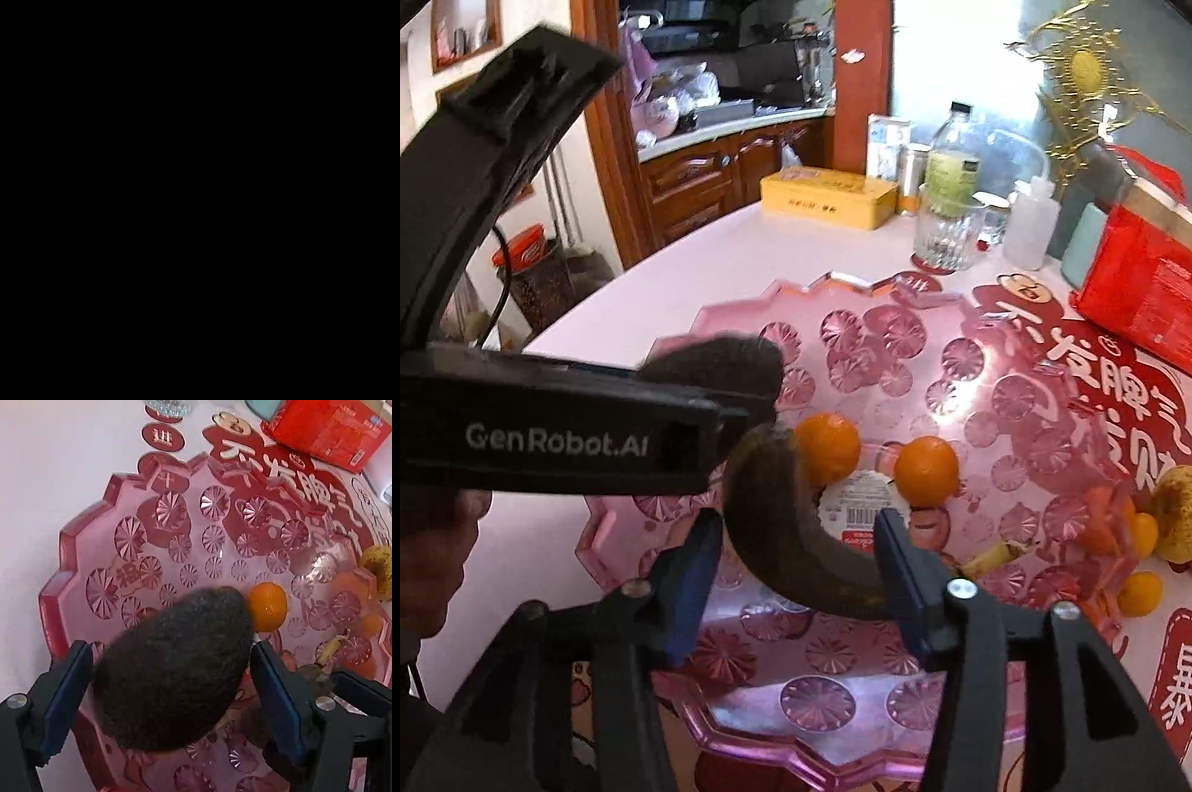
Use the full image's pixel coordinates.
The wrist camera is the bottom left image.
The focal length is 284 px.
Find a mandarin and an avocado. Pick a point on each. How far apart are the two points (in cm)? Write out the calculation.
Mandarin: at (269, 607), depth ~ 20.8 cm
Avocado: at (175, 669), depth ~ 8.7 cm
Gap in the image plane ~ 7.6 cm
Depth gap = 20.8 - 8.7 = 12.1 cm
Total distance = sqrt(gap in the image plane**2 + depth gap**2) = sqrt(7.6**2 + 12.1**2) = 14.3 cm
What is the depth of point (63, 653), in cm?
11.8
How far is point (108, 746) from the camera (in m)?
0.11
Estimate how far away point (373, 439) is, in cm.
42.2
